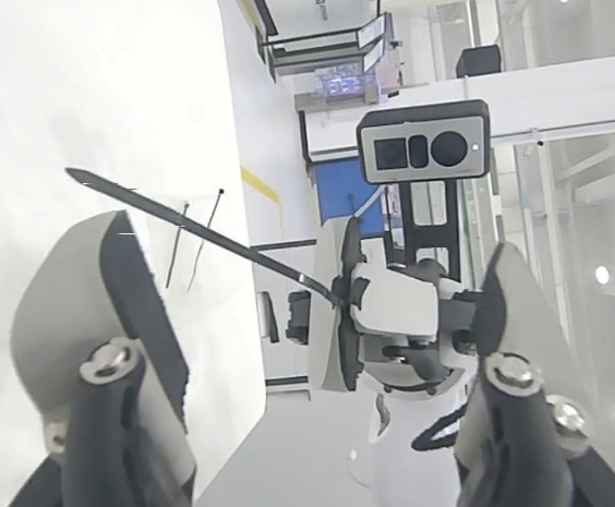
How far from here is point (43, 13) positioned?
295 mm

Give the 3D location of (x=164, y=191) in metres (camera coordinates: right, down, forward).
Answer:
(-0.128, -0.055, 0.447)

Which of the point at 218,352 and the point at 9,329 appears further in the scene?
the point at 218,352

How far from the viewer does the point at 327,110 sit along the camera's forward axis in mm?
3864

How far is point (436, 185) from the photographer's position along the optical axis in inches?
10.76

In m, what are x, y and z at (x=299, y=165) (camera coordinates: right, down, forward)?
(-0.059, -0.696, 3.917)

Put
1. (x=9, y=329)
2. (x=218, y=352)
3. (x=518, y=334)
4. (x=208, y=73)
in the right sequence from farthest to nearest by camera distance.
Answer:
1. (x=208, y=73)
2. (x=218, y=352)
3. (x=9, y=329)
4. (x=518, y=334)

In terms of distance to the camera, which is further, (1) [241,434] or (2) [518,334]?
(1) [241,434]

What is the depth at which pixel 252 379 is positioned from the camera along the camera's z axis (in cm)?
63.9

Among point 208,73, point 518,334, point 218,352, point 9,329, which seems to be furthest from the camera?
point 208,73

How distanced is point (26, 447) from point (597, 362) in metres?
4.959

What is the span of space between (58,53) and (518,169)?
4.783m

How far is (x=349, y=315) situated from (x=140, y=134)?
0.278 m

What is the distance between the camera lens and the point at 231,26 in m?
2.746

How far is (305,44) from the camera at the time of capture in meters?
3.399

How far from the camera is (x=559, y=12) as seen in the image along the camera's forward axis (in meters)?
4.030

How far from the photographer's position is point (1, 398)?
232mm

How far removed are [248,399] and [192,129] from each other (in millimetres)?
326

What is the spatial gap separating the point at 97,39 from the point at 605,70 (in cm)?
336.6

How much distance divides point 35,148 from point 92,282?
0.218 meters

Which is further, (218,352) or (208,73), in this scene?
(208,73)

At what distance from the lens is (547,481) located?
0.072 meters

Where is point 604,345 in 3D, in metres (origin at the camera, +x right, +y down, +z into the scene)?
(2.545, 0.780, 4.201)
